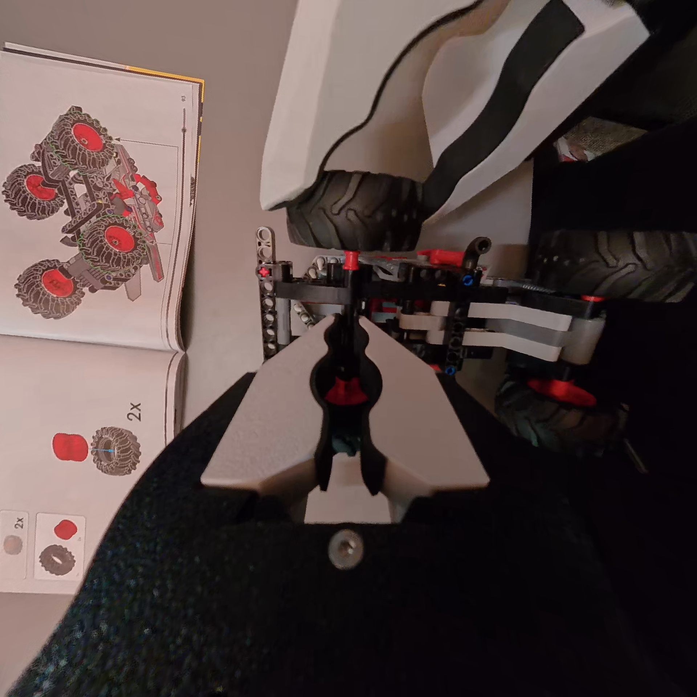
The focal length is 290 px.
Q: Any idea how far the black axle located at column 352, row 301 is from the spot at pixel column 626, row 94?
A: 34.6 cm
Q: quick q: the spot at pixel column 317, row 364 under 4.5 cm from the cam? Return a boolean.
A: false
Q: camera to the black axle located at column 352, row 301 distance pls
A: 13.5 cm
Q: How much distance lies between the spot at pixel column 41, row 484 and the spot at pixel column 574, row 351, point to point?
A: 35.7 cm
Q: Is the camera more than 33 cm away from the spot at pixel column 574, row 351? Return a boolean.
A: false
